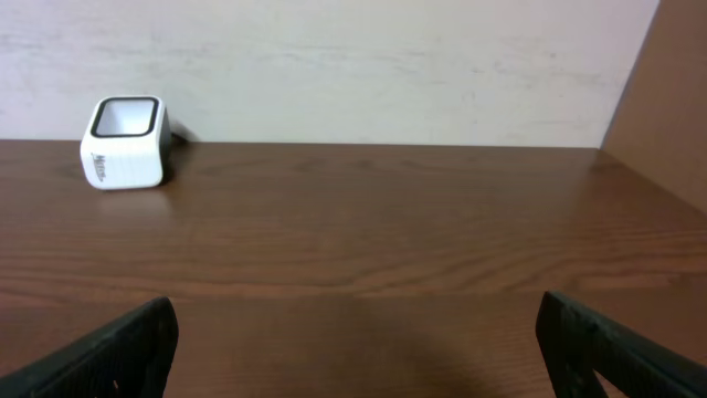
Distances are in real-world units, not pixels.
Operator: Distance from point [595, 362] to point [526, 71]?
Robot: 23.6 inches
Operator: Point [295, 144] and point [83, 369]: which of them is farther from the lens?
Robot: Point [295, 144]
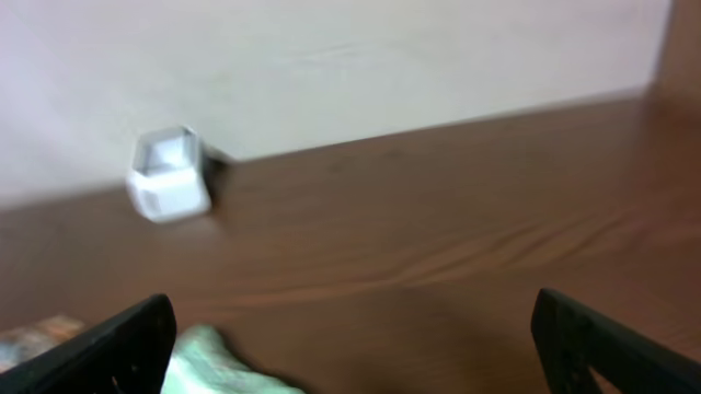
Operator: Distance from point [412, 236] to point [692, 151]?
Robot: 14.7 inches
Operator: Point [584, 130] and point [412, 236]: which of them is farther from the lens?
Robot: Point [584, 130]
